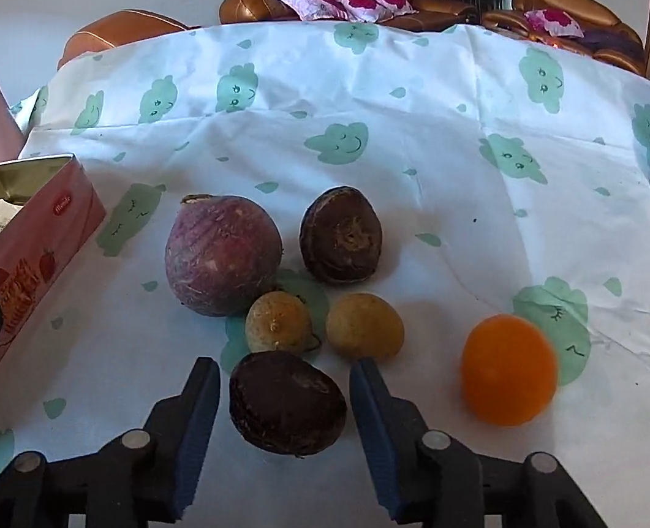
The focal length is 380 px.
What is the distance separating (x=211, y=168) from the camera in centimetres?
24.0

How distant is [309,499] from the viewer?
0.346 feet

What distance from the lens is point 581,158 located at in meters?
0.239

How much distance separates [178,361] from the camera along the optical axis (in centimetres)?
14.4

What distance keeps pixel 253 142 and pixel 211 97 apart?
0.111m

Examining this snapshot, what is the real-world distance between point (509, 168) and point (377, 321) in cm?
16.5

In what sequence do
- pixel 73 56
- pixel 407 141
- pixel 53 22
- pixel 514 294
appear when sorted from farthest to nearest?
pixel 53 22
pixel 73 56
pixel 407 141
pixel 514 294

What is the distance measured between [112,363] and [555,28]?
3531mm

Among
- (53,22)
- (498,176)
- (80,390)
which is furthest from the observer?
(53,22)

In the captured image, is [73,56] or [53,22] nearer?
[73,56]

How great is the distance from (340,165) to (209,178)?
85 millimetres

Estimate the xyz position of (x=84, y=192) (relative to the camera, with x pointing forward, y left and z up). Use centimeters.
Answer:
(19.8, 14.9, 4.7)

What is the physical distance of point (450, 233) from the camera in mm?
186

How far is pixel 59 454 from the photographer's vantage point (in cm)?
11.0

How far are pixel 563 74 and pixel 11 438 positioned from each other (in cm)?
46.0

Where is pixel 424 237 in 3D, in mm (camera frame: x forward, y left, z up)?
(184, -50, 13)

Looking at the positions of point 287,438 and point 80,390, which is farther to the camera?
point 80,390

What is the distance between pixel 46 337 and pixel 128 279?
5.5cm

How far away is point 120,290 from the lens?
172 millimetres

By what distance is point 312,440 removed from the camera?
0.099 meters

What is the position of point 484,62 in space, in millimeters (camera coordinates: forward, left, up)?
(275, -145, 175)

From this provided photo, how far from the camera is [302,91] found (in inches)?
12.37

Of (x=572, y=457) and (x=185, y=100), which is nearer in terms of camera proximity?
(x=572, y=457)
